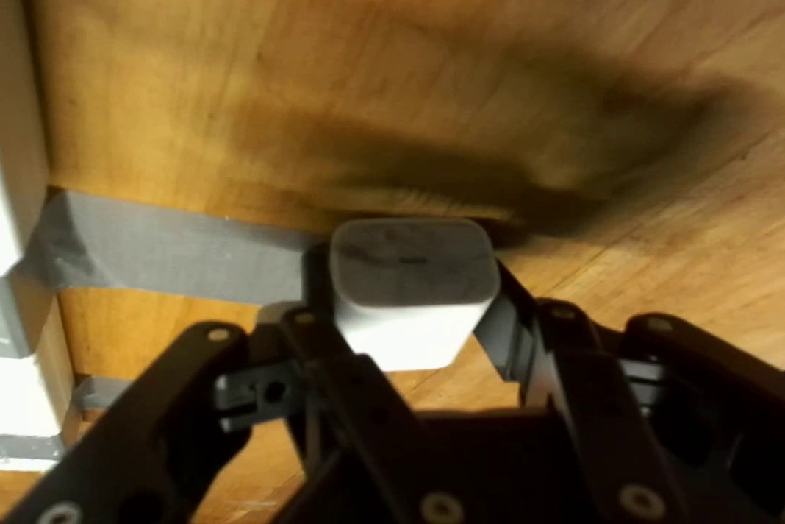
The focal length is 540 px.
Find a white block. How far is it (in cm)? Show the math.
Location: (414, 271)
Edge pixels: (334, 296), (497, 291)
Apparent size = sqrt((497 - 334)^2 + (296 - 291)^2) = 163 px
Actual size: about 4.3 cm
Depth = focal length * actual size / apparent size = 540 * 4.3 / 163 = 14.2 cm
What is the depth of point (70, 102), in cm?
11.8
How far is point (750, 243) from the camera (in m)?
0.169
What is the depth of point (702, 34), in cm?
10.7
